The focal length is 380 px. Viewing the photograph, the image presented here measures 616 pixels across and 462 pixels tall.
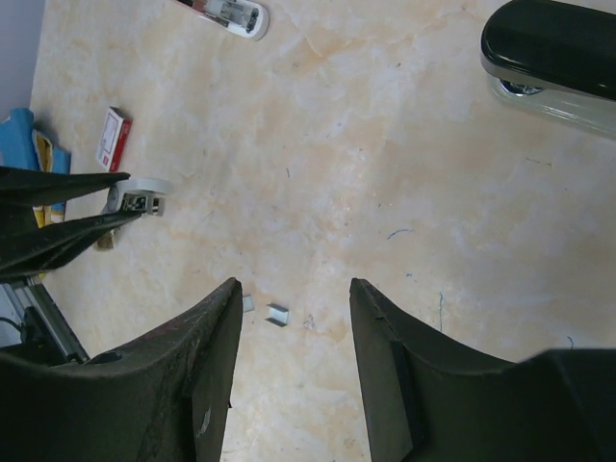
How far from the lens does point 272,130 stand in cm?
30.7

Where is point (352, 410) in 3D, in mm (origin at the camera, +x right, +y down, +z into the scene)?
(32, 125, 267)

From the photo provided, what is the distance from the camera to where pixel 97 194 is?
491mm

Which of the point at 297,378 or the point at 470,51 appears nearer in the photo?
the point at 470,51

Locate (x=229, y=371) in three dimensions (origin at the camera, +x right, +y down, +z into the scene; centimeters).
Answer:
(-2.5, 4.4, 12.0)

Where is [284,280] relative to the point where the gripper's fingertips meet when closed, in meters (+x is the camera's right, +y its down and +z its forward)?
(-0.015, 0.017, 0.154)

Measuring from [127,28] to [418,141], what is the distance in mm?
395

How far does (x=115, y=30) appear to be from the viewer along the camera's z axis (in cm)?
45.8

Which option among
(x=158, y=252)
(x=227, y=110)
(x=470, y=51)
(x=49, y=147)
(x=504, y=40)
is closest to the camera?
(x=504, y=40)

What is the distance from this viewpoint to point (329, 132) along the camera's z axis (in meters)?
0.274

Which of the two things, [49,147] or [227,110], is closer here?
[227,110]

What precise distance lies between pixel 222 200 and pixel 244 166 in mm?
41

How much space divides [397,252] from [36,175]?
0.801 ft

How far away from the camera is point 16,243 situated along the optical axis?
230 millimetres

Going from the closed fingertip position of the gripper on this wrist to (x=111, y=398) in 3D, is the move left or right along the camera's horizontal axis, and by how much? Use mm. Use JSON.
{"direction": "left", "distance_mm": 21}

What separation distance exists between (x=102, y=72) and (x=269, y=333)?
40.6cm

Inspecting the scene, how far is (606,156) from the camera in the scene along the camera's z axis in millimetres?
180

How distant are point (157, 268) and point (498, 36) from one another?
1.221ft

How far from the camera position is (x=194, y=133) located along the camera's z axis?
36.7cm

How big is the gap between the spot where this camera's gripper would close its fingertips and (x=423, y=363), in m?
0.086

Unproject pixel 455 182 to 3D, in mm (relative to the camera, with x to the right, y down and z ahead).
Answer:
(87, -31, 222)

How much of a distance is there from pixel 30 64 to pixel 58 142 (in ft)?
0.658

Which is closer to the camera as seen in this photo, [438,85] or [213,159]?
[438,85]

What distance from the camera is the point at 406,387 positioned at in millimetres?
72

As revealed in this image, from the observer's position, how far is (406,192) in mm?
240

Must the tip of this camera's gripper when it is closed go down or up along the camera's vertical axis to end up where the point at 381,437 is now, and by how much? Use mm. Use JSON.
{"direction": "down", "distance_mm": 31}

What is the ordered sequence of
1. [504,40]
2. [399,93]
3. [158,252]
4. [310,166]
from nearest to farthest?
[504,40]
[399,93]
[310,166]
[158,252]
